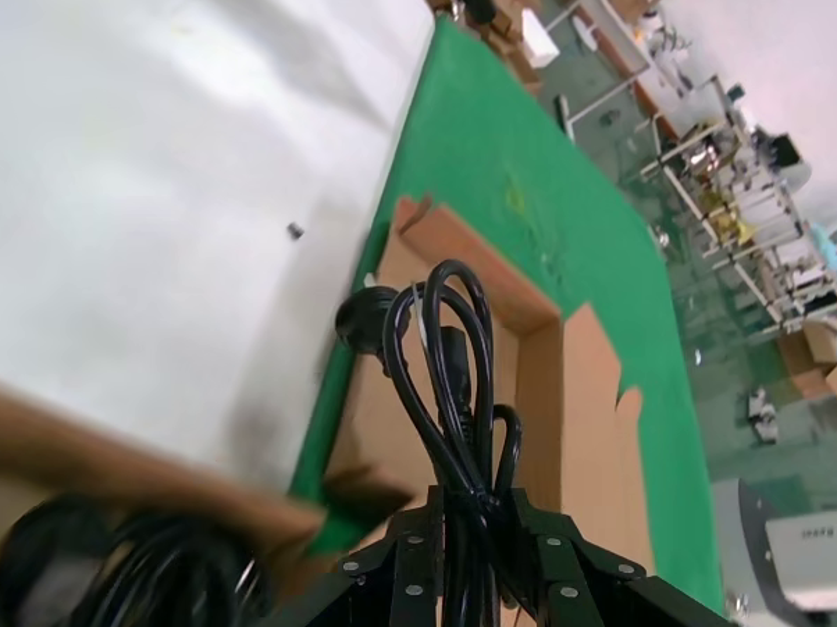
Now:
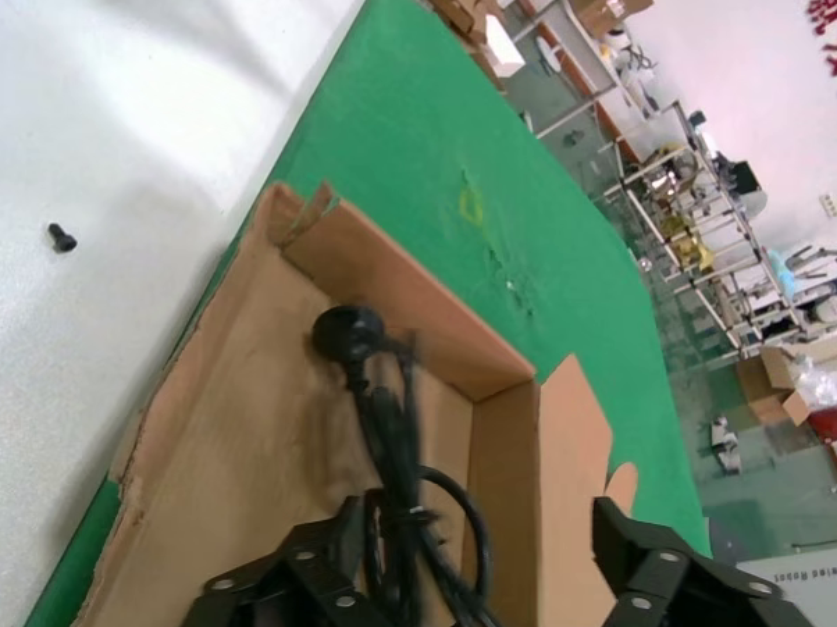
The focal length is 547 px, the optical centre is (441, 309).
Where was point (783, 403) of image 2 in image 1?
[826, 377]
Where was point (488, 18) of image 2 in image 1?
[524, 14]
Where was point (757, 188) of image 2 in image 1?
[798, 161]
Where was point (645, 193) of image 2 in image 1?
[684, 170]
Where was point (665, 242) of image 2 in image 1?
[703, 218]
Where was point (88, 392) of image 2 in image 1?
[317, 312]
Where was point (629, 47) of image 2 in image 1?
[662, 29]
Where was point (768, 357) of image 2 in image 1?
[810, 331]
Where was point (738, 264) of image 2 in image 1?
[779, 239]
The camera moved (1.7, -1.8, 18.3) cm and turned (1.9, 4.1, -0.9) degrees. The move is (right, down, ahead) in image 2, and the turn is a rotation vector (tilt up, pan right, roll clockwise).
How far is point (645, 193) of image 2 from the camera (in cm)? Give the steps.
Match in image 1: (684, 170)
Lens distortion: small
Corrected for the turn = (684, 170) rotated by (-1.9, -4.1, 0.9) degrees = (639, 196)
Disparity in x = 639 − 645 = -6 px, too small to triangulate
Depth by eye ≈ 459.7 cm
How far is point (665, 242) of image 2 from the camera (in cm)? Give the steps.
Match in image 1: (703, 218)
Lens distortion: small
Corrected for the turn = (703, 218) rotated by (-1.9, -4.1, 0.9) degrees = (656, 243)
Disparity in x = 656 − 665 = -9 px, too small to triangulate
Depth by eye ≈ 439.5 cm
